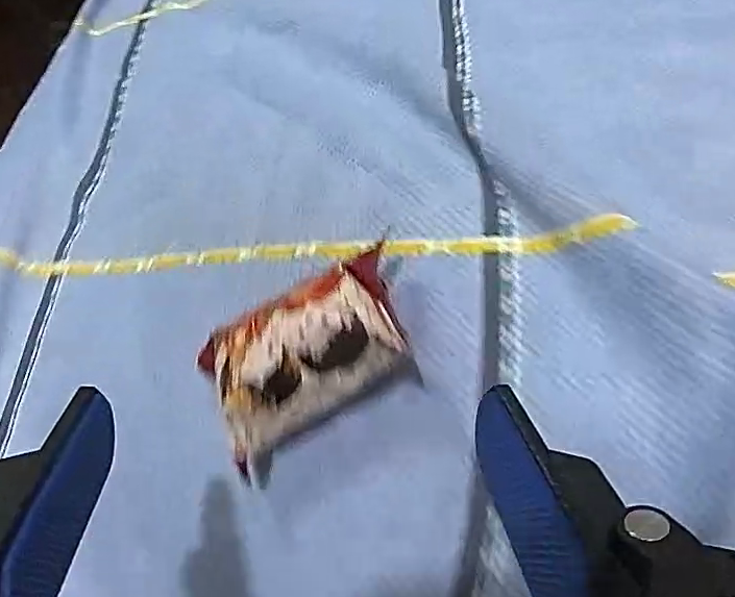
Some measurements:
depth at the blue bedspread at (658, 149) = 17 cm
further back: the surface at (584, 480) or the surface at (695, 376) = The surface at (695, 376)
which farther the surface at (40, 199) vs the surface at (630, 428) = The surface at (40, 199)
